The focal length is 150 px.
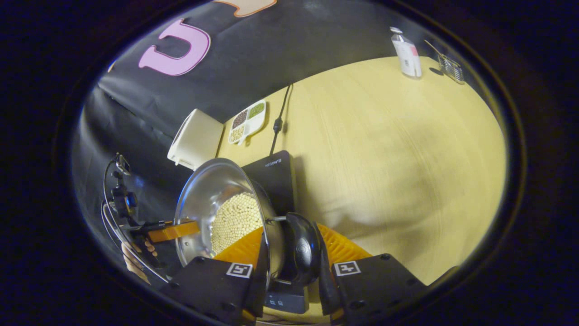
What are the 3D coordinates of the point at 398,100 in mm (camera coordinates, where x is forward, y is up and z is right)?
(213, 156, 225)

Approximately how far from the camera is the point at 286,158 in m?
0.25

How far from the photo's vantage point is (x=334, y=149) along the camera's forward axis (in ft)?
0.88

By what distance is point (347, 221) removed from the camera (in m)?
0.20

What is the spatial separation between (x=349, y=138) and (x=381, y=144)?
0.06 meters

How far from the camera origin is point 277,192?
0.23 m

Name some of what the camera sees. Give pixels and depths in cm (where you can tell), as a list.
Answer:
- wire strainer [450, 68]
- pot [203, 194]: 27.0 cm
- small bottle [407, 54]
- cooktop [271, 174]: 25.0 cm

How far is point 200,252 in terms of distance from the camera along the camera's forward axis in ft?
0.72

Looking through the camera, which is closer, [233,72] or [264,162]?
[264,162]

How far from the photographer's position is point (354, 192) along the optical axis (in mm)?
216

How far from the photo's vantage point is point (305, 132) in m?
0.33

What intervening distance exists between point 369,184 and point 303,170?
131mm

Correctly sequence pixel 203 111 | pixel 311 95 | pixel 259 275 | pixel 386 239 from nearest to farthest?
pixel 259 275, pixel 386 239, pixel 311 95, pixel 203 111

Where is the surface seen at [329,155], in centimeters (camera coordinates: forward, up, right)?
(27.0, 2.3, 7.4)

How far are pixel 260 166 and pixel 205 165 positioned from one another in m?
0.11

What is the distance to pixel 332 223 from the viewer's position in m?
0.21

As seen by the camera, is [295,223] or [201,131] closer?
[295,223]

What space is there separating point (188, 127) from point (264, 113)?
0.29m
